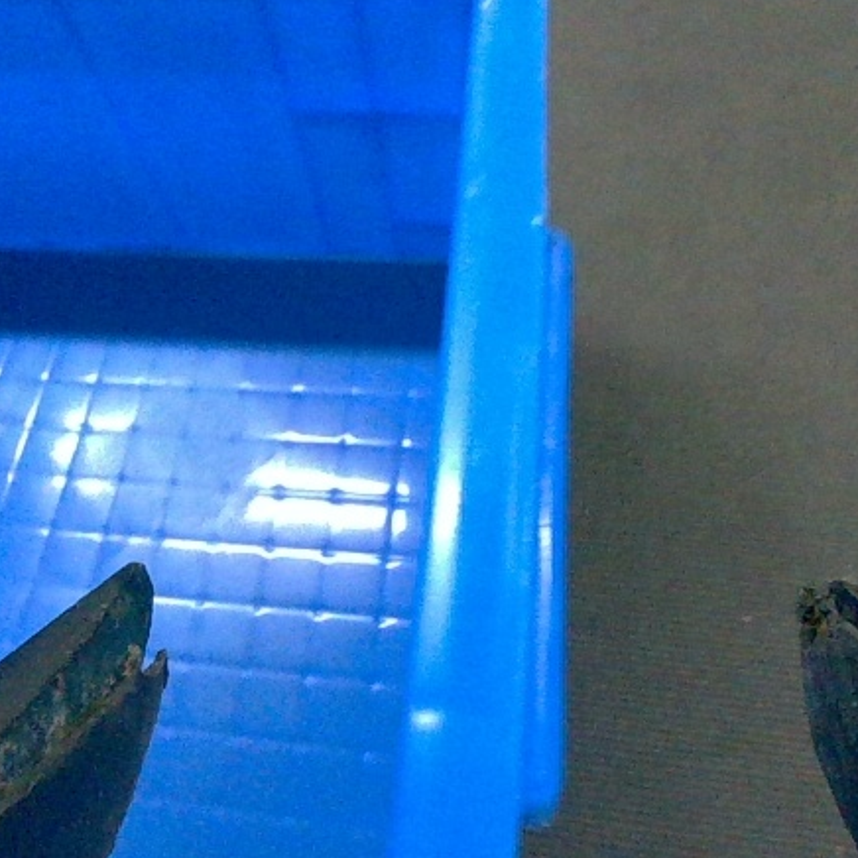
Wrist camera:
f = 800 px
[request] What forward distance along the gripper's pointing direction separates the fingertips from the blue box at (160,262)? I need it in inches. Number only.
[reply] 9.7
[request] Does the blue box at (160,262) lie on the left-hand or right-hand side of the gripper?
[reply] left
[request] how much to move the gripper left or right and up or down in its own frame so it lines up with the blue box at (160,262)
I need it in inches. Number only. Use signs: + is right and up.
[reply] -4.5, -1.8
